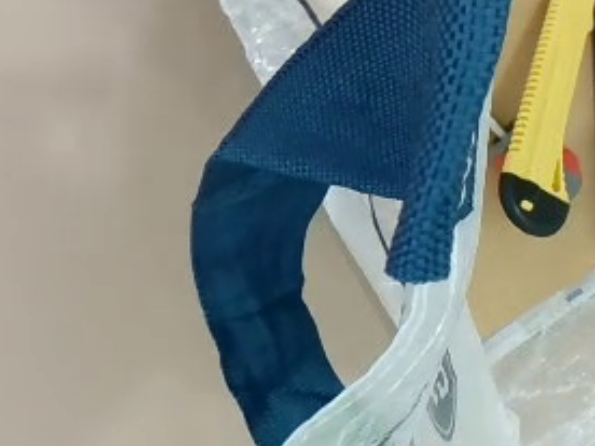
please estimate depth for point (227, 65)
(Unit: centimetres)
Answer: 35.6 cm.
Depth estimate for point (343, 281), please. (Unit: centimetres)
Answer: 38.0 cm.
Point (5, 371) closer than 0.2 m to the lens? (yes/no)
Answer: No.
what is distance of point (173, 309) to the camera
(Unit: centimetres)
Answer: 37.0 cm.
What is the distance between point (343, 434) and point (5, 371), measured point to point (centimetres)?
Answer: 28.8 cm.
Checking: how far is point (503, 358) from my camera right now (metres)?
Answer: 0.376 m.
